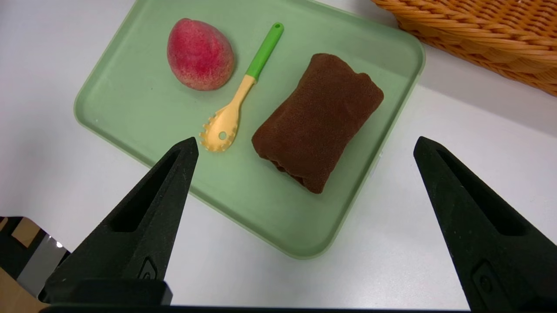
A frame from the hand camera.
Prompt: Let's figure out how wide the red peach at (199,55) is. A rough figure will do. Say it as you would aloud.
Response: seventy-two millimetres

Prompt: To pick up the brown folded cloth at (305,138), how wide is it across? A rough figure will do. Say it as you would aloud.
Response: seventy-two millimetres

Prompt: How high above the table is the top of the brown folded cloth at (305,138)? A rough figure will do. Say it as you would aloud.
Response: sixty-seven millimetres

